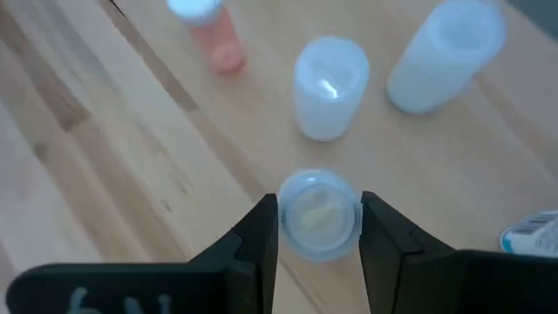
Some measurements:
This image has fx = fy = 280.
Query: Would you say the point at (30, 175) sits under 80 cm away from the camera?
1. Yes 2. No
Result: 1
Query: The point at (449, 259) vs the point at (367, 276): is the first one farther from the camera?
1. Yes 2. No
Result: 2
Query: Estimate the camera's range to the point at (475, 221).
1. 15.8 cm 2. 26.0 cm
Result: 1
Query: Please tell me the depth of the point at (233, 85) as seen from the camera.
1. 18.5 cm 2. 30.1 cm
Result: 1
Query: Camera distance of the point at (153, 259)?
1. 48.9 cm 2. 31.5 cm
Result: 2
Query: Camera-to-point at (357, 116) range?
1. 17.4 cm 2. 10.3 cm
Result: 1
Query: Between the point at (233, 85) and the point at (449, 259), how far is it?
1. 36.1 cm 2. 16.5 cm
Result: 2
